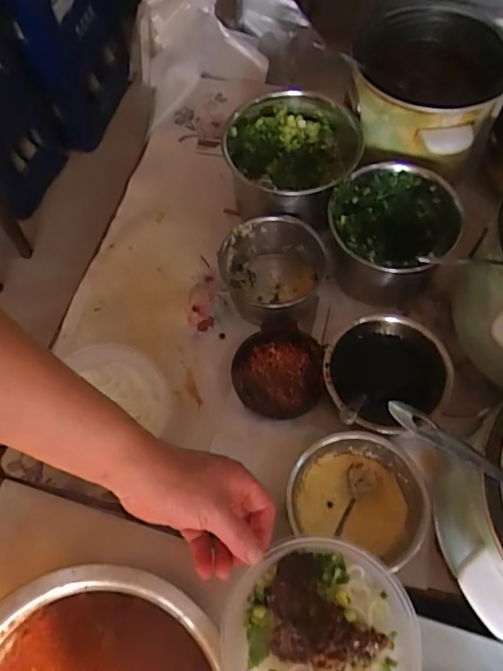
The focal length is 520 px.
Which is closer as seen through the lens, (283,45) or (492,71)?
(492,71)

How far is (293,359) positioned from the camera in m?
0.616

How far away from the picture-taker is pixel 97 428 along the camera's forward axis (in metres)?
0.373

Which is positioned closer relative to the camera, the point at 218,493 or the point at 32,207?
the point at 218,493

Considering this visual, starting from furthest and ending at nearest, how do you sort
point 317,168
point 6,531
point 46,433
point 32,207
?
point 32,207
point 317,168
point 6,531
point 46,433

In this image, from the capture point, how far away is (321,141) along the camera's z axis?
2.362ft

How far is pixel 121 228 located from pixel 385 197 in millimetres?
370

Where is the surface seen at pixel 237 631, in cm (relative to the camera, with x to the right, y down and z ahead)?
(-1.1, 23.9, 41.6)

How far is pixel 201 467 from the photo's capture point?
38.8 cm

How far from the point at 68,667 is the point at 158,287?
43.9 centimetres

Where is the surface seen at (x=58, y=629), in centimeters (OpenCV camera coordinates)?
(-17.5, 26.7, 46.6)

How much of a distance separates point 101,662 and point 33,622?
0.243ft

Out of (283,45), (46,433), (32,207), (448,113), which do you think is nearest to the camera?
(46,433)

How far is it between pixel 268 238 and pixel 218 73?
14.22 inches

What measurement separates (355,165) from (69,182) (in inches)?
50.52

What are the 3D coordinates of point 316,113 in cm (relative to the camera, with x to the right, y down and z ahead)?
(8.9, -30.3, 71.2)

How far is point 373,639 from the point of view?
0.392 metres

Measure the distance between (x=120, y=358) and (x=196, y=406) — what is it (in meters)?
0.108

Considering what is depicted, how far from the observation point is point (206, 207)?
2.558ft

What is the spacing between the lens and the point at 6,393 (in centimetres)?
35.4

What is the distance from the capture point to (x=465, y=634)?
45.6 centimetres

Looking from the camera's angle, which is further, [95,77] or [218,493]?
[95,77]

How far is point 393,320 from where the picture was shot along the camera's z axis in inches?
23.04
